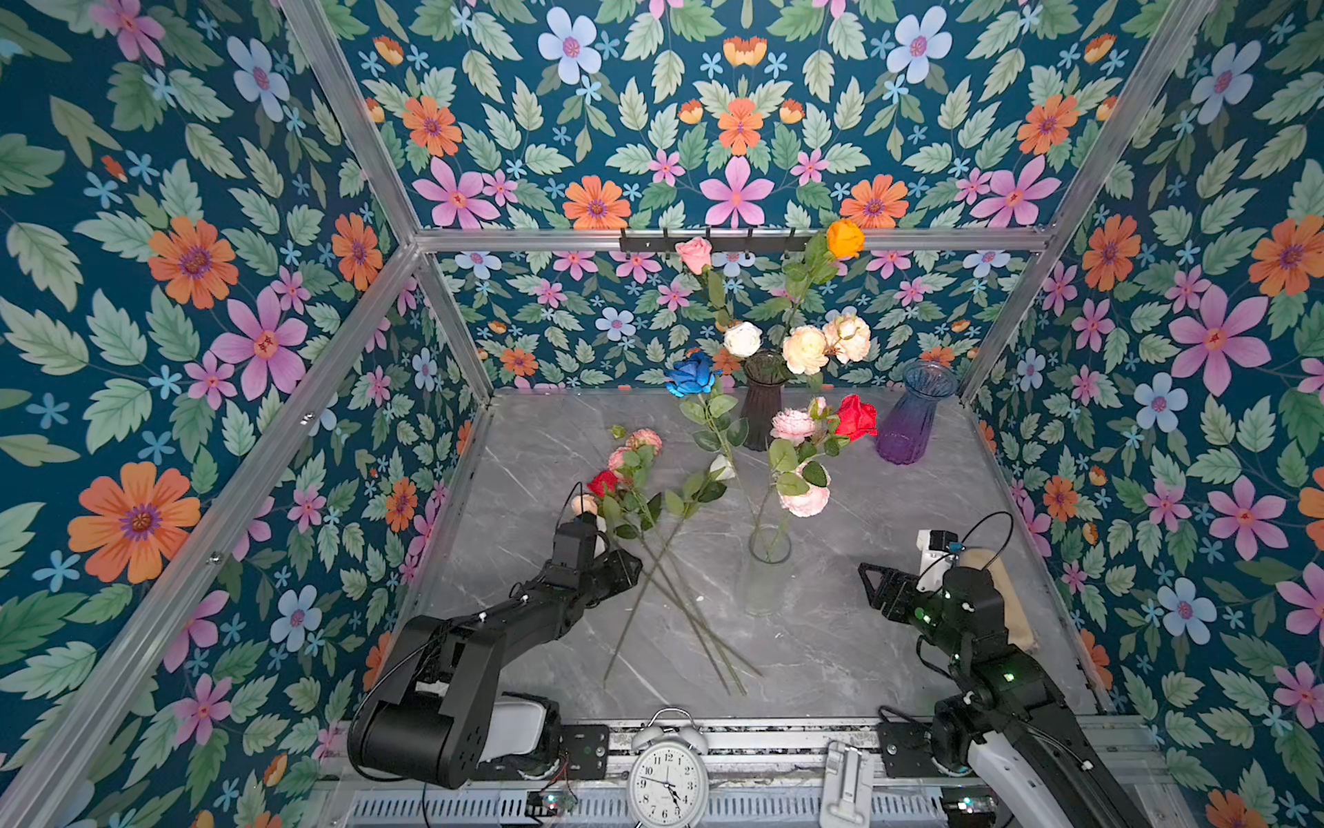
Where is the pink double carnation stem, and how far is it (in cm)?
(802, 484), 64.0 cm
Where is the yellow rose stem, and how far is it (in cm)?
(845, 238), 86.1 cm
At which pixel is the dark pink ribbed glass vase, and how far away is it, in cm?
(763, 372), 93.0 cm
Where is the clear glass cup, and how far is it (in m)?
(769, 549), 0.789 m
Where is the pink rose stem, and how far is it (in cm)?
(695, 253), 84.5 cm
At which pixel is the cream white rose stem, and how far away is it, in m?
(711, 483), 1.027 m
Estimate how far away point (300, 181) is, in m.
0.708
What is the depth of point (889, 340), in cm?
115.2
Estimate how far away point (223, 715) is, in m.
0.598
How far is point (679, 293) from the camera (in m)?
1.052
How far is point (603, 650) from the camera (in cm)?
84.9
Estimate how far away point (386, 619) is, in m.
0.903
